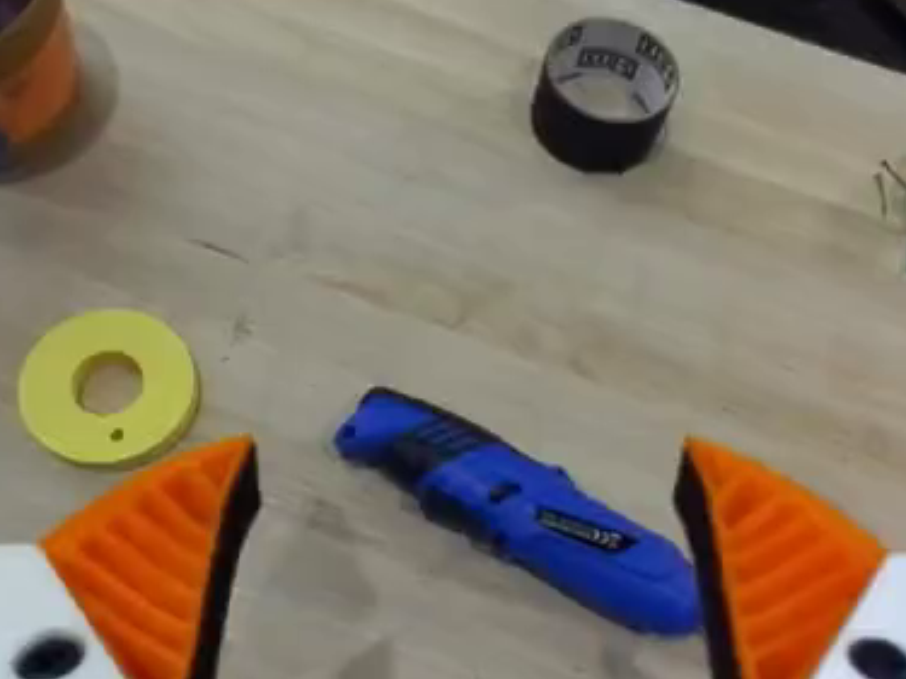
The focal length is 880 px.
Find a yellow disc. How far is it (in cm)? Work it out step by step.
Pixel: (97, 438)
Edge pixels: (20, 387), (196, 387)
Size in pixels = 196 − 20 = 176 px
Actual size ≈ 8.9 cm
Depth = focal length × actual size ÷ size in pixels = 880 × 8.9 ÷ 176 = 44.5 cm
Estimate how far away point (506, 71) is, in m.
0.589
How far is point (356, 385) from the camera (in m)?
0.493
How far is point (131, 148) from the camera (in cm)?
53.7
